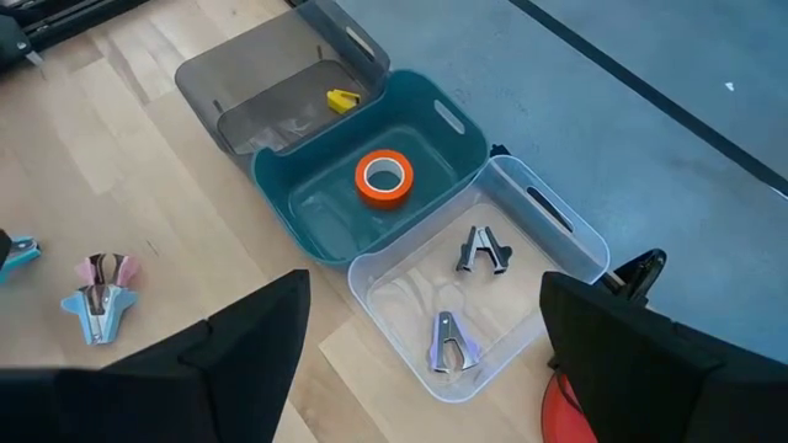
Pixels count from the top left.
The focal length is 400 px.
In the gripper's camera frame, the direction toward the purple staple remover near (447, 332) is down.
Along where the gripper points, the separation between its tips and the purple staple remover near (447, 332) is 9 inches.
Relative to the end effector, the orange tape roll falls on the left.
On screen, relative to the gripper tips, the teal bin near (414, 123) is higher.
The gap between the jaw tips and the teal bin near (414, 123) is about 15 inches.
